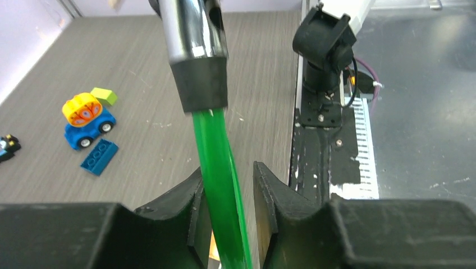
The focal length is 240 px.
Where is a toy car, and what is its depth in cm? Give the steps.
Pixel: (10, 145)
Edge pixels: (10, 134), (10, 158)
Span in pixels = 158 - 134 = 24 px
True span ≈ 5.1 cm
Depth = focal length × true span / span in pixels = 240 × 5.1 / 24 = 51.0 cm
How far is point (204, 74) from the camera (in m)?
0.080
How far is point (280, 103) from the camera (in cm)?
47.2
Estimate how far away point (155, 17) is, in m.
0.700
